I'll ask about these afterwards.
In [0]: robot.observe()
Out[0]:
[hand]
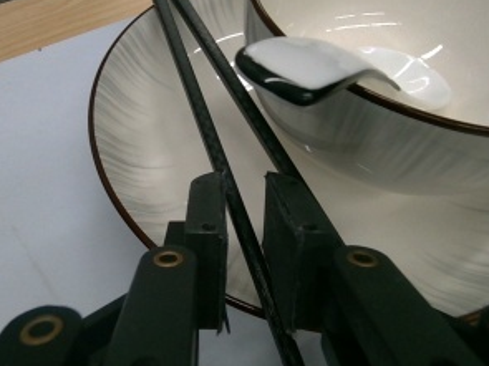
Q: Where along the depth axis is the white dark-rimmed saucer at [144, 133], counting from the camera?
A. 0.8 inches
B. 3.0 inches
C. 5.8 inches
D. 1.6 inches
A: C.
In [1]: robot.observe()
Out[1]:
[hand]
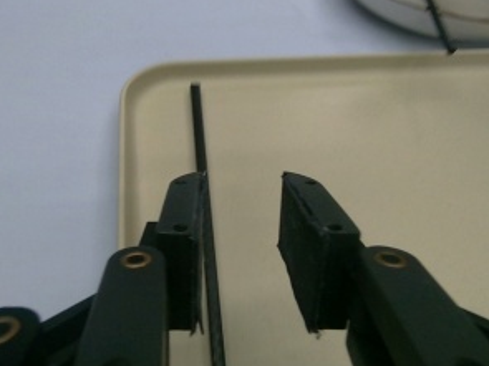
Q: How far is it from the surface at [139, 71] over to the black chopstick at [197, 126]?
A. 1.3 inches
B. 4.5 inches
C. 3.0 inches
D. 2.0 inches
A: D.
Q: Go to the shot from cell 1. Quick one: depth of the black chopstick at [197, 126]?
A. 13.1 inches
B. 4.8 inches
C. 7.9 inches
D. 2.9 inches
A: C.
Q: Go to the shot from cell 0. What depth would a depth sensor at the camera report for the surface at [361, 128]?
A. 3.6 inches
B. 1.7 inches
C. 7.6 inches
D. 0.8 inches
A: A.
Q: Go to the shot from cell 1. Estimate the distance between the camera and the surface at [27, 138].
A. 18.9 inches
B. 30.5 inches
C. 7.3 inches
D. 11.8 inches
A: C.
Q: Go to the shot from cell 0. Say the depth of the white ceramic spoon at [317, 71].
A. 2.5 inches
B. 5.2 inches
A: A.
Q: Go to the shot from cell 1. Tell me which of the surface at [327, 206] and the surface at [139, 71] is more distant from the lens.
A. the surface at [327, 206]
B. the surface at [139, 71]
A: B.
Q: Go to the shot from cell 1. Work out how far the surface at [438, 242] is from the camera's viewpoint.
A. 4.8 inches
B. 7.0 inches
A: B.
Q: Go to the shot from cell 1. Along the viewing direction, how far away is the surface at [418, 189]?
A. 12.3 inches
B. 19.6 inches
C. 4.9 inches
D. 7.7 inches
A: D.
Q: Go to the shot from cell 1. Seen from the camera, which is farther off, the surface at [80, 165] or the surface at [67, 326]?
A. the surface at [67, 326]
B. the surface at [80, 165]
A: B.
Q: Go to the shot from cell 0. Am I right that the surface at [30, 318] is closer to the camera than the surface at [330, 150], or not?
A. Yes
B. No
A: A.
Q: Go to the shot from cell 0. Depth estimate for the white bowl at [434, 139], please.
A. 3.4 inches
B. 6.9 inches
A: A.
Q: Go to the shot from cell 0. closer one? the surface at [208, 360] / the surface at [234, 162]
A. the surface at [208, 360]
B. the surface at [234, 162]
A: A.
